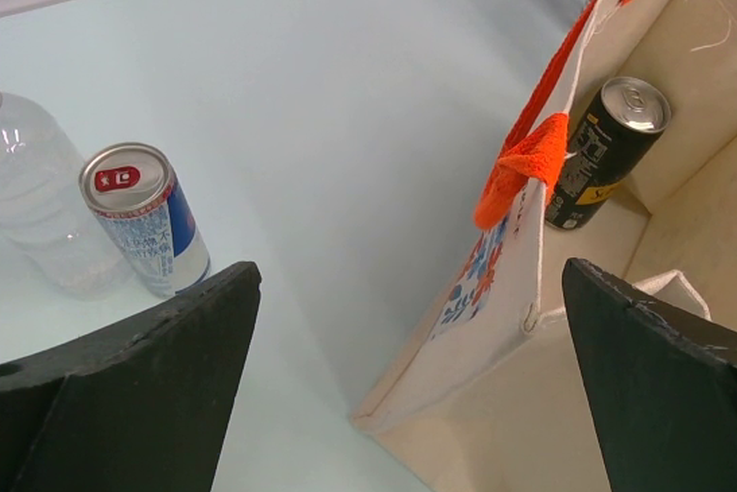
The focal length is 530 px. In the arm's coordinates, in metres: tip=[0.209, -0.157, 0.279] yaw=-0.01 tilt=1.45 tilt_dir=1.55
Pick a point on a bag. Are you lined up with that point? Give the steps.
Bag: pixel (729, 204)
Spot straight below the gripper: (366, 436)
Error right in the image ≈ 0.252 m
Error up in the image ≈ 0.142 m
Image right, in the arm's axes = (cos(yaw), sin(yaw)) = (cos(-0.01), sin(-0.01)) = (1.000, -0.010)
Image up, in the arm's axes = (-sin(yaw), cos(yaw)) = (0.010, 1.000)
Move = error right × image right + error up × image up = 0.252 × (1.000, -0.010) + 0.142 × (0.010, 1.000) = (0.253, 0.139) m
Goal = tip + move = (0.209, -0.157) + (0.253, 0.139) = (0.462, -0.018) m
Distance to move = √(0.253² + 0.139²) = 0.289 m
Lined up (within 0.02 m)? 0.289 ≥ 0.02, so no
